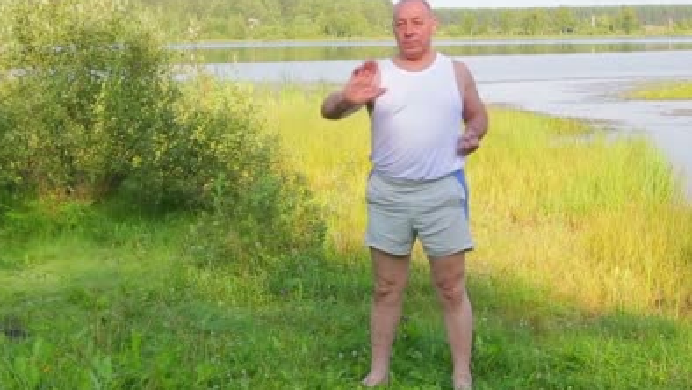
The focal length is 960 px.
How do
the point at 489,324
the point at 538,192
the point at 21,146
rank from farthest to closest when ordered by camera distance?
the point at 538,192
the point at 21,146
the point at 489,324

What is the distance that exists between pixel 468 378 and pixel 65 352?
1.96 meters

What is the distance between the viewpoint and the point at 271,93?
19876 millimetres

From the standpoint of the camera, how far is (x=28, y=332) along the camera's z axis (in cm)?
537

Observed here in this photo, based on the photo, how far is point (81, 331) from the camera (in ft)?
16.7

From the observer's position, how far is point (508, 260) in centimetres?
771

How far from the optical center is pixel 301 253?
7.10 m

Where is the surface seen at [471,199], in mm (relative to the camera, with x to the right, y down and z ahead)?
(1395, 49, 10630)

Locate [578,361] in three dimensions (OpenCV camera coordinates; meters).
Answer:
(1.17, 0.83, 4.80)

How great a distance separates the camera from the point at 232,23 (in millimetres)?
74856

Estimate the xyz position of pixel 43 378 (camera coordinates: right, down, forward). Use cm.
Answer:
(-129, 78, 420)

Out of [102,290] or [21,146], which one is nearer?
[102,290]

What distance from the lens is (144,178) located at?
358 inches

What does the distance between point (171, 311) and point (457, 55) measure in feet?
184

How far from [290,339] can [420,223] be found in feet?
4.35

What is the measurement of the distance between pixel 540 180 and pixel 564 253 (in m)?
3.23

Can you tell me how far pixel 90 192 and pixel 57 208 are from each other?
677 millimetres

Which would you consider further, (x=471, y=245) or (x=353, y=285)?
(x=353, y=285)

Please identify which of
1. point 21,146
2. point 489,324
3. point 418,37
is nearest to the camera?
point 418,37

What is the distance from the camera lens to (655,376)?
4.50 metres

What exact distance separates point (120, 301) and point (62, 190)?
360 centimetres

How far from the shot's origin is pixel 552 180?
10989 millimetres
